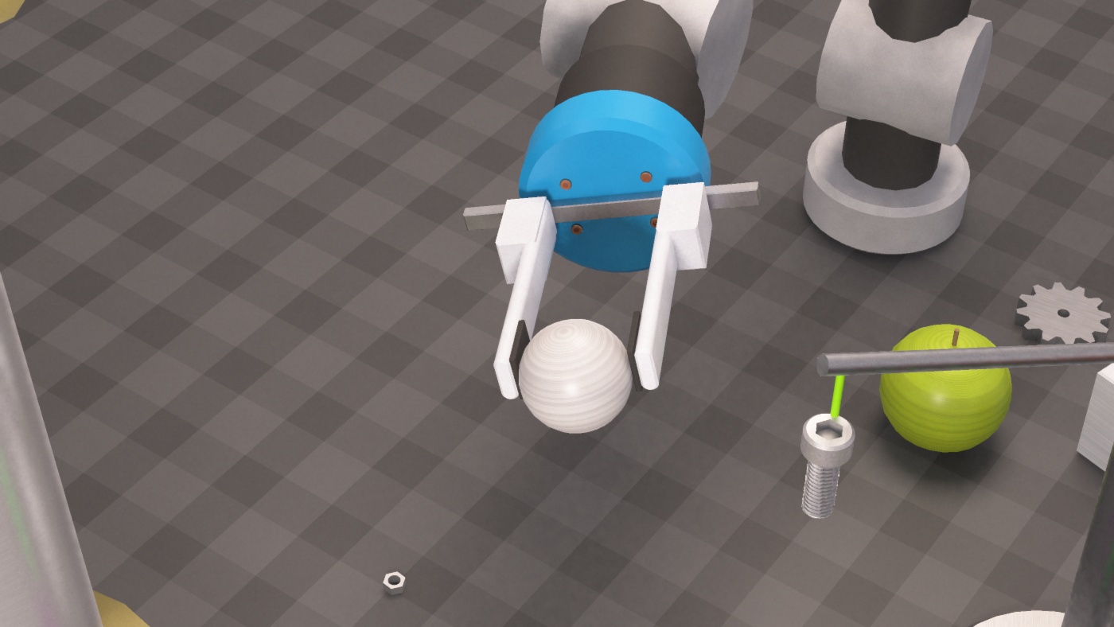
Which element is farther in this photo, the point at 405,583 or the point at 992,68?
the point at 992,68

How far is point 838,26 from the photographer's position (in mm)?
1142

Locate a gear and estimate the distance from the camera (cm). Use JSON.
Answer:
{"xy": [1061, 316], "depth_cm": 116.2}

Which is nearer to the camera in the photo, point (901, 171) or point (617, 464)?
point (617, 464)

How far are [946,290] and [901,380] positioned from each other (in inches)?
5.48

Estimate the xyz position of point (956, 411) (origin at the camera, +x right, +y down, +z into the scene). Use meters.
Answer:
(0.200, 0.049, 1.047)

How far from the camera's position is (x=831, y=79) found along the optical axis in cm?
114.9

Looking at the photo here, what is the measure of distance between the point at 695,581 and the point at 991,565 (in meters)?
0.147

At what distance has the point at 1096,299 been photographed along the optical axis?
116.5cm

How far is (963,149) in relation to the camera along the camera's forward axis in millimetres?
1277

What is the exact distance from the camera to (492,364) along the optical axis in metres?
1.130

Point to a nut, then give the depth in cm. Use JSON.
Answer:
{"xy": [394, 578], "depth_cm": 101.4}

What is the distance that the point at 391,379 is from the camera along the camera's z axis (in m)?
1.120

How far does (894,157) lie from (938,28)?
0.084m

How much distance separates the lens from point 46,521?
0.621 m

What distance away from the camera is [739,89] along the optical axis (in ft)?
4.325

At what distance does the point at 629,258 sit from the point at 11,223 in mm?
475

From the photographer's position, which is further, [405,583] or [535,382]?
[405,583]

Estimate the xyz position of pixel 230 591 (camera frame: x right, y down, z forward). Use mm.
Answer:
(-158, 134, 1010)
